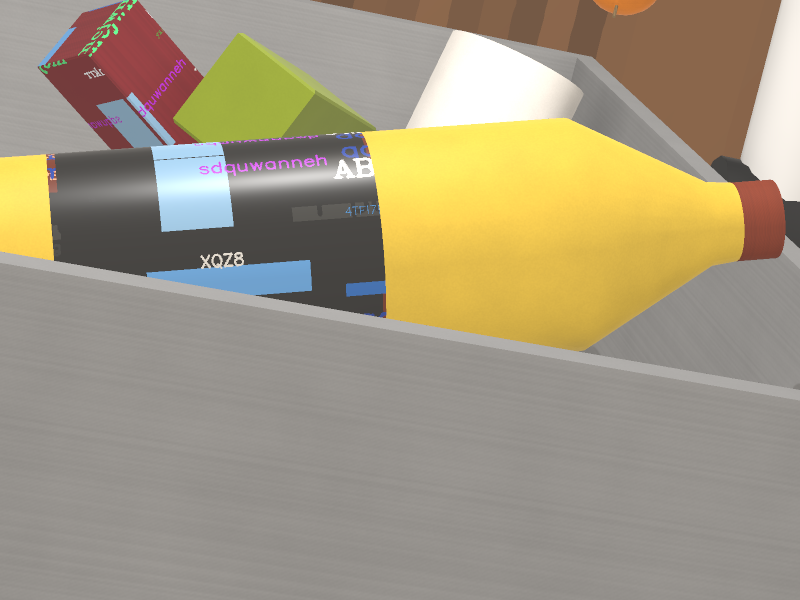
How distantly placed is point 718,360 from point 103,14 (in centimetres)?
33.6

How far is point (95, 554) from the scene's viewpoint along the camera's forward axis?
740mm

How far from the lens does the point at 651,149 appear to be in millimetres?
1161

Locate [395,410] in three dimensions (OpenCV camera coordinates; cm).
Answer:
(-0.1, 3.5, 74.0)

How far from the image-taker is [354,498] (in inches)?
29.42

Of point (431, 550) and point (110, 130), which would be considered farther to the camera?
point (110, 130)

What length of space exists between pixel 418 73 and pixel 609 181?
479 mm

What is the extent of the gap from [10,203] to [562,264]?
0.643 ft

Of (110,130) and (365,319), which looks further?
(110,130)

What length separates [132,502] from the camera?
2.416ft

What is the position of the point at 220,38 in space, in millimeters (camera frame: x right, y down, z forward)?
(-99, -144, 1292)

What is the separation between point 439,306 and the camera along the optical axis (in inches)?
32.94

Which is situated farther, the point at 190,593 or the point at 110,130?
the point at 110,130

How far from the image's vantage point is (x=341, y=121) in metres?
1.096

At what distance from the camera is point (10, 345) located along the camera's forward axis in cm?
71.5

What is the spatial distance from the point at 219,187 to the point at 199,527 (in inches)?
5.54

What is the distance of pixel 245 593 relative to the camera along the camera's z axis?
752mm
